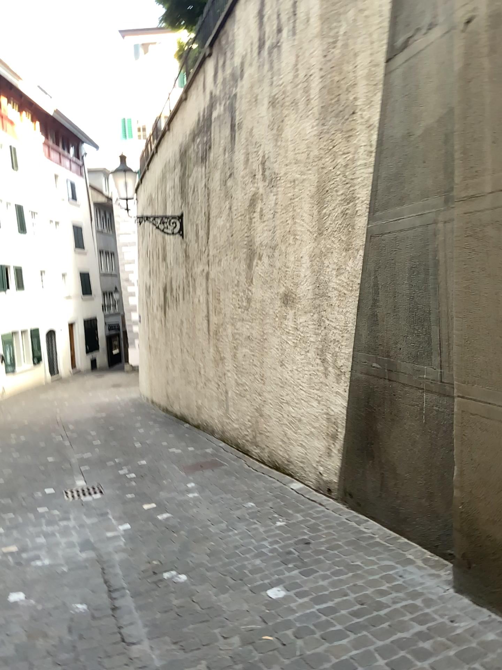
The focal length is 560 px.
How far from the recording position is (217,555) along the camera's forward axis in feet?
11.7

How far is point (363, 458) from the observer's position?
3918 mm

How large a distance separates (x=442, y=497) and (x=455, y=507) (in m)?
0.38

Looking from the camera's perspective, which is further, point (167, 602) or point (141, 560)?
point (141, 560)

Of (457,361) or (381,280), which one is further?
(381,280)

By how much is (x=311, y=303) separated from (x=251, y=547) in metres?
1.97

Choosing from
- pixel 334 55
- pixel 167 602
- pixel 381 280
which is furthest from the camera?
pixel 334 55

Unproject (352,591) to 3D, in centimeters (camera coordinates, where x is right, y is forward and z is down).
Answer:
(52, 281, 133)

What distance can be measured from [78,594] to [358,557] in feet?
5.36

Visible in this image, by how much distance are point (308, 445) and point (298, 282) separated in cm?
141

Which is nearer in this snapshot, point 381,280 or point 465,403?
point 465,403

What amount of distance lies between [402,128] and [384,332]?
119cm

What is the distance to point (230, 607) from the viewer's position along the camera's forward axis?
9.23 feet

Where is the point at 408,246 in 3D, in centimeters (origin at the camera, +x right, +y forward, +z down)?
(89, 311, -46)

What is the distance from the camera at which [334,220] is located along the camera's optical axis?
412cm

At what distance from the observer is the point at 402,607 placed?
102 inches

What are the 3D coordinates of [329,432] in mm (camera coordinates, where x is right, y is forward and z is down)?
(623, 4348, 815)

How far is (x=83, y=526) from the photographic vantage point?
432cm

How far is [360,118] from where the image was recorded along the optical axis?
370cm

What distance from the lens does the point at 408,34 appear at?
118 inches

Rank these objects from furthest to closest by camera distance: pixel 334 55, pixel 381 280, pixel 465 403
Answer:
pixel 334 55 > pixel 381 280 > pixel 465 403

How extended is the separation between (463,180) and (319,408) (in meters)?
2.45

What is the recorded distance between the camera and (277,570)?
3180 millimetres
